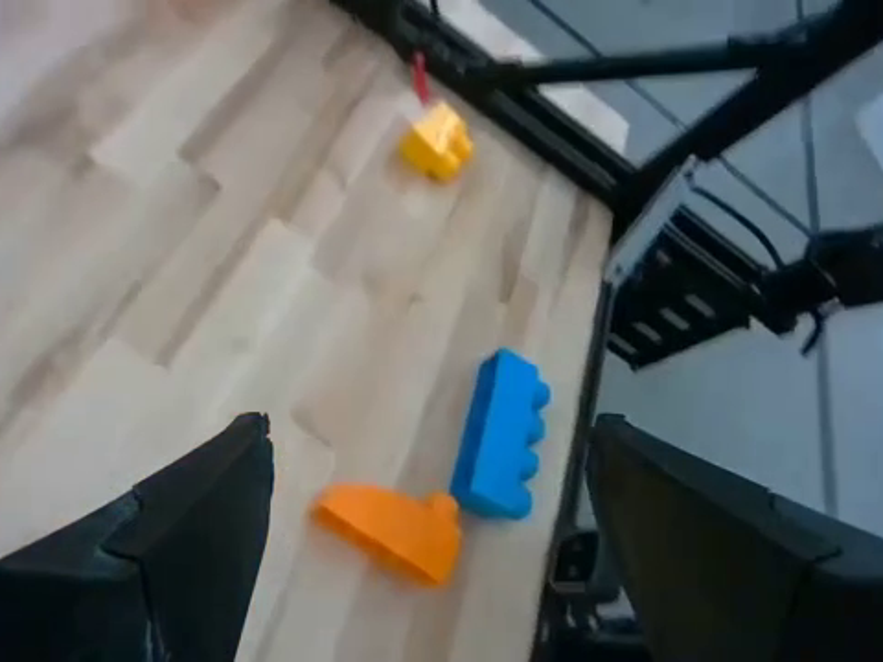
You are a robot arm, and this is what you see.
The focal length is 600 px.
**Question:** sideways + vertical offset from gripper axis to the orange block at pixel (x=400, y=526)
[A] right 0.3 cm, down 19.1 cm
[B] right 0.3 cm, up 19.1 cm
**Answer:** A

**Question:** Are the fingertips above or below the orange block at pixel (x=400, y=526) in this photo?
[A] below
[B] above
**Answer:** B

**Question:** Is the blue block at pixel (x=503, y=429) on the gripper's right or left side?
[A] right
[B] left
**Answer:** A

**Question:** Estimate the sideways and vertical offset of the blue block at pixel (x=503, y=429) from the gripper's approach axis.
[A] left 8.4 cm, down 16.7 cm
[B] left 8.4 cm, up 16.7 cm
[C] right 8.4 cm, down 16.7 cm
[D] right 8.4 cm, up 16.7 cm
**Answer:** C

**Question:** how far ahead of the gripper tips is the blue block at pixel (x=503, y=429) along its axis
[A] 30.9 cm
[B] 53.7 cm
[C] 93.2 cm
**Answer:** A

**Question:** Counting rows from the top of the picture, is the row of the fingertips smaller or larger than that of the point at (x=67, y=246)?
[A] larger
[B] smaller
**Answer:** A

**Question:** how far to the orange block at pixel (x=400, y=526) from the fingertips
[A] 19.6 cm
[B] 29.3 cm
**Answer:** B

